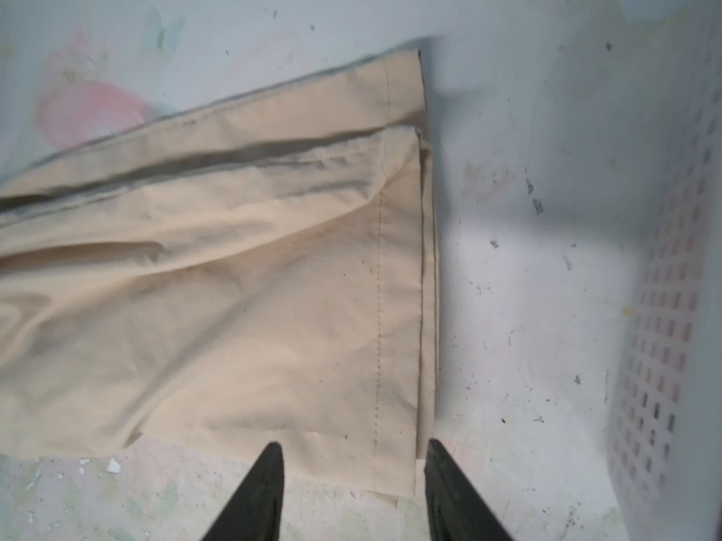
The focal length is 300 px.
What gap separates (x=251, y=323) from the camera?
0.684ft

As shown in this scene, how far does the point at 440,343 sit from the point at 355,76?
0.183 m

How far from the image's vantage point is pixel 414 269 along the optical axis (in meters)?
0.203

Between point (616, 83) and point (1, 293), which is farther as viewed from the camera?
point (1, 293)

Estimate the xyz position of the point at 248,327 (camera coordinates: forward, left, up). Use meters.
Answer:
(0.209, 0.078, -0.038)

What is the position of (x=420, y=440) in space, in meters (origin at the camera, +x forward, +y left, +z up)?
(0.201, -0.039, -0.105)

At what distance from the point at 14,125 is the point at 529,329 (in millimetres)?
496

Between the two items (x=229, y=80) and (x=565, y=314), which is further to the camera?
(x=229, y=80)

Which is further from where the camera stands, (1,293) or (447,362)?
(1,293)

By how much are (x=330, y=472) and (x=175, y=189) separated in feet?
0.704

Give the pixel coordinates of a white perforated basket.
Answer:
[668,304]

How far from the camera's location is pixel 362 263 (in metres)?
0.207

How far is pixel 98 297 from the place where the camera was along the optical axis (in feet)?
0.785

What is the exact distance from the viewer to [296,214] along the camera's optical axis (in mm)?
206

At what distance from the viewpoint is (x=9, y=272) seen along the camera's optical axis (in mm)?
236

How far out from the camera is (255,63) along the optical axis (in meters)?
0.238

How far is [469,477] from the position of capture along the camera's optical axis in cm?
20.0

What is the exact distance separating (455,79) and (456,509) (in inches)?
8.68
